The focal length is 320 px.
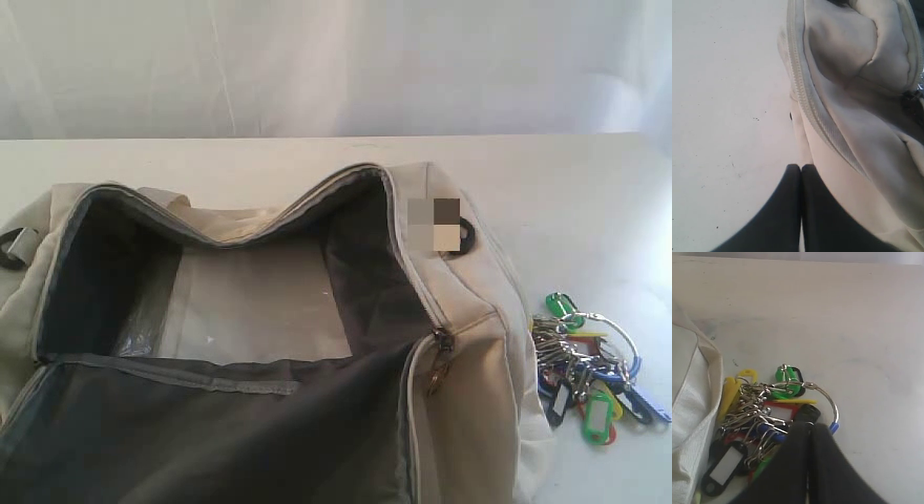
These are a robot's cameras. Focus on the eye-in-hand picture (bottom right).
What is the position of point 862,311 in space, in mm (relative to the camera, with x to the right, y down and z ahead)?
(107, -110, 525)

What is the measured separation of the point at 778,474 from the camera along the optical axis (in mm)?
83

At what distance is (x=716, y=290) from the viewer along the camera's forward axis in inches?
22.55

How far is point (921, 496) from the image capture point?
27.6 centimetres

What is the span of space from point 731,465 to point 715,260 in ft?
1.73

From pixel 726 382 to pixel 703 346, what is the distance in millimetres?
51

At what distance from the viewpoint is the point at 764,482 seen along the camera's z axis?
79 millimetres

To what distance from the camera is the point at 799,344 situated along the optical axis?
44.9 centimetres

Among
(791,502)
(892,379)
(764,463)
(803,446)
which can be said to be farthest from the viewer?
(892,379)

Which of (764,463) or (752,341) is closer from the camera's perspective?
(764,463)

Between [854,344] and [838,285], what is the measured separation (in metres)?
0.20

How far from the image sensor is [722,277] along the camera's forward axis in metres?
0.62

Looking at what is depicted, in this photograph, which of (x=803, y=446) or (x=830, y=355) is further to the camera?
(x=830, y=355)

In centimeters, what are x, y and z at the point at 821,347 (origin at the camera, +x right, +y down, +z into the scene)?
(3.2, -4.2, 44.4)

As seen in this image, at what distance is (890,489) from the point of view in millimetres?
282

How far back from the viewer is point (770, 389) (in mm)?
348

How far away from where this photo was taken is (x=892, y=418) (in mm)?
345

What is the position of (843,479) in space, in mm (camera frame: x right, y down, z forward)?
(11, 25, 81)

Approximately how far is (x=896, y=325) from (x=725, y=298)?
0.29m

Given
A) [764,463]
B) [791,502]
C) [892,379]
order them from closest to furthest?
[791,502]
[764,463]
[892,379]

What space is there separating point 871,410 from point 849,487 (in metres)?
0.28

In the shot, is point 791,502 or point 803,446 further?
point 803,446

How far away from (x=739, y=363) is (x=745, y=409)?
0.10 m
